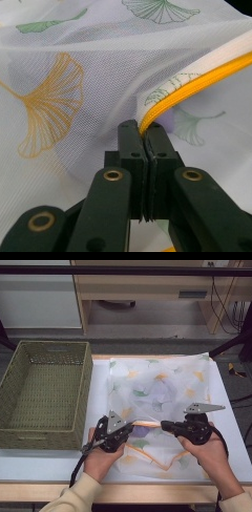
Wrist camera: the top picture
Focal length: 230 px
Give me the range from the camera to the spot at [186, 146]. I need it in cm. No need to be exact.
The spot at [186, 146] is at a depth of 19 cm.
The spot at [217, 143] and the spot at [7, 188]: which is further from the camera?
Between the spot at [217, 143] and the spot at [7, 188], the one lying at greater depth is the spot at [217, 143].
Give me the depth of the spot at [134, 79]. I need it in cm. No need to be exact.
Judging by eye, the spot at [134, 79] is 14 cm from the camera.
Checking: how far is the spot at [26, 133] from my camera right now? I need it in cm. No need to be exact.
Along the camera's viewing axis, the spot at [26, 133] is 17 cm out.
